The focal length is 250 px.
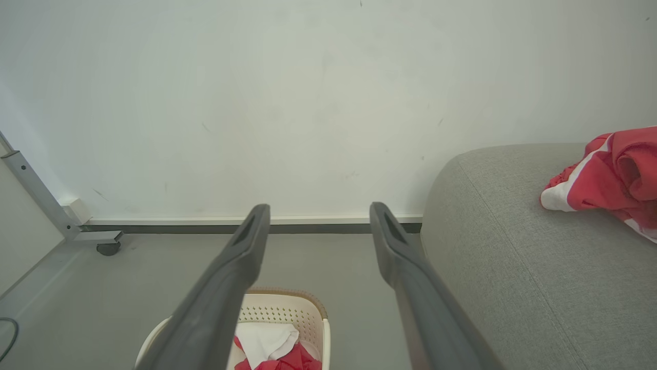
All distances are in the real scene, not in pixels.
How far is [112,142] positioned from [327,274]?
757 millimetres

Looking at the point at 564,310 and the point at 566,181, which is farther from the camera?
the point at 566,181

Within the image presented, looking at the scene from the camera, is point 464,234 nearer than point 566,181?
No

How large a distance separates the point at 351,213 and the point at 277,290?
0.359m

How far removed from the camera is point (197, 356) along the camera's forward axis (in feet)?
0.199

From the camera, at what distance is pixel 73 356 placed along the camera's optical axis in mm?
583

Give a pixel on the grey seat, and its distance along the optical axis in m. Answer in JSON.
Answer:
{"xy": [513, 267], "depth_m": 0.307}

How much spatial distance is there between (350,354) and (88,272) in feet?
2.918

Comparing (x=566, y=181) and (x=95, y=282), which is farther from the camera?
(x=95, y=282)

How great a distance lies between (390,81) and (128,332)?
910 millimetres

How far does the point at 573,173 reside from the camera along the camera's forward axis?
0.990 feet

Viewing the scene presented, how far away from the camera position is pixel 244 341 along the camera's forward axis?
1.741 feet

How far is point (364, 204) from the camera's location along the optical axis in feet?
2.533

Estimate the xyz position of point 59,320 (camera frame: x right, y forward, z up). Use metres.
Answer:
(-0.766, 0.664, -0.330)

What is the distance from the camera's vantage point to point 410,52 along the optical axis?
1.778 feet

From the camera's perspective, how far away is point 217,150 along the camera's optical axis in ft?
2.351

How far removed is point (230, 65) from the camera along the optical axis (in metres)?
0.591

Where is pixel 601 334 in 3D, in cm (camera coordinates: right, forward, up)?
(25.1, 21.3, -12.0)
